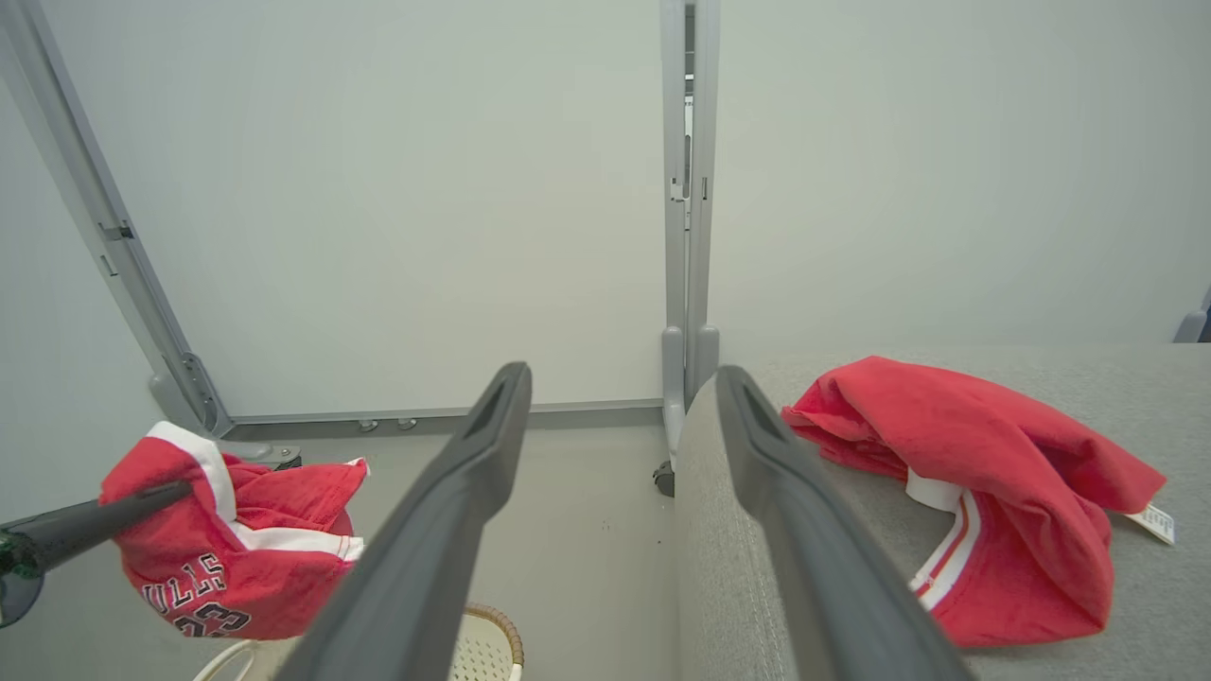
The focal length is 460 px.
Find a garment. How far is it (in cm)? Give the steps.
Position in the image: (237, 559)
Edges: (210, 636), (243, 462)
Size in the image = √((243 − 210)² + (636 − 462)²) = 177 px
Actual size ≈ 11.0 cm
Depth = focal length × actual size ÷ size in the image = 460 × 11.0 ÷ 177 = 28.6 cm
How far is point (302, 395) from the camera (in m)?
0.942
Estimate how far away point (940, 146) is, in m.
0.708
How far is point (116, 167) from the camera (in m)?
0.735
